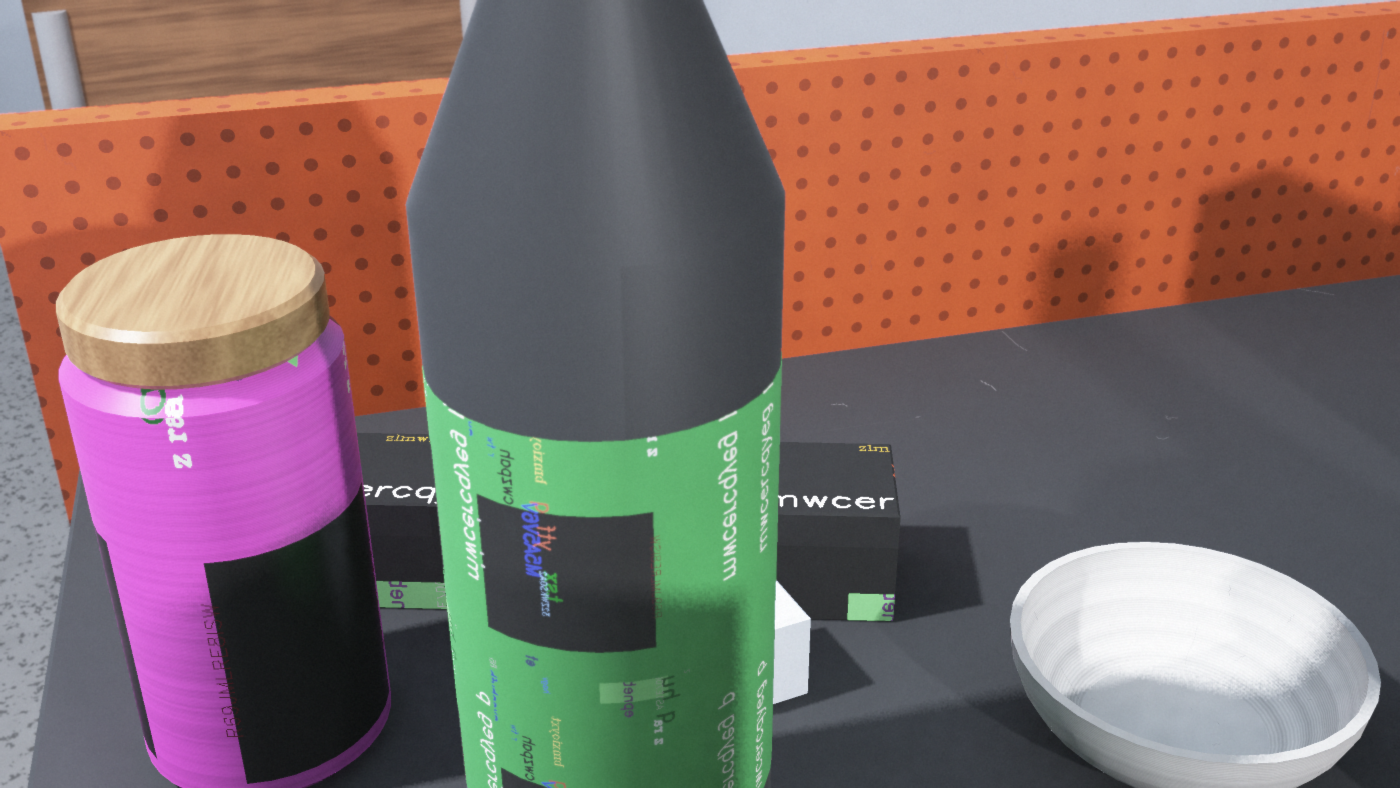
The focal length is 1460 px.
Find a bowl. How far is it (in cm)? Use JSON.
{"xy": [1191, 667], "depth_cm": 44.5}
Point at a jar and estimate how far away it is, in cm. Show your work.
Location: (228, 506)
Edges: (95, 532), (364, 496)
Span in pixels = sqrt((364 - 95)^2 + (532 - 496)^2) = 271 px
Actual span ≈ 6.6 cm
Depth = focal length * actual span / span in pixels = 1460 * 6.6 / 271 = 35.6 cm
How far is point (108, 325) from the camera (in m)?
0.34
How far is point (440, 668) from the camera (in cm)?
45.4
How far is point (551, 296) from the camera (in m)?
0.26
